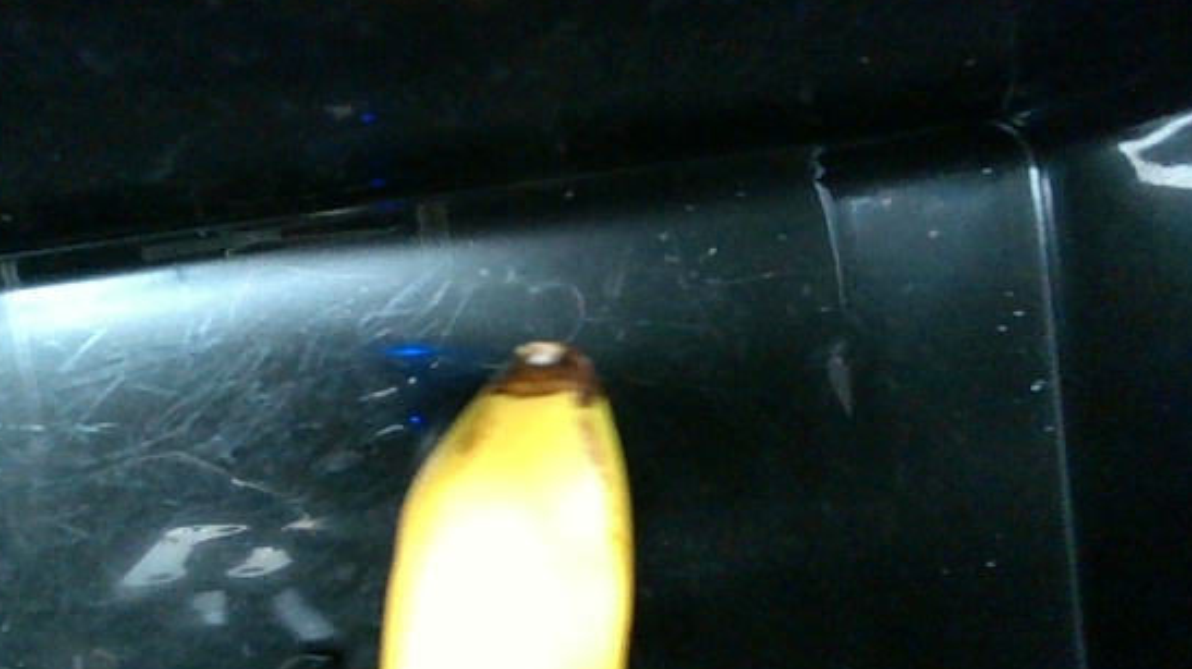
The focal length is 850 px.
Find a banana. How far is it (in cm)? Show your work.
Location: (511, 593)
Edge pixels: (385, 601), (628, 624)
Apparent size = sqrt((628 - 385)^2 + (624 - 601)^2) = 244 px
Physical size ≈ 3.1 cm
Distance from the camera = focal length * physical size / apparent size = 850 * 3.1 / 244 = 10.8 cm
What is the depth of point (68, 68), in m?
0.08
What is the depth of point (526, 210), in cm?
14.8
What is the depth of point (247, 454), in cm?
14.8
